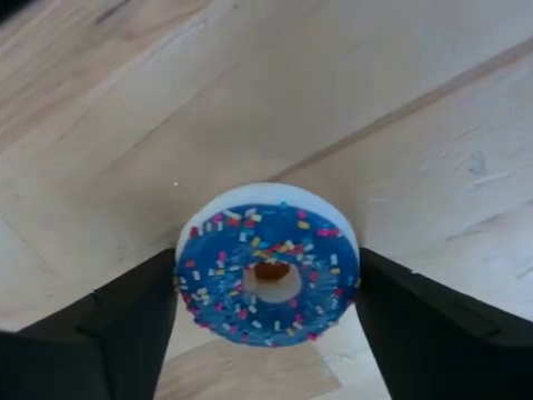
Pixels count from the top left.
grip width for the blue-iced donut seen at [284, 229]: 4.6 centimetres.
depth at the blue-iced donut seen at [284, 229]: 8.5 centimetres.
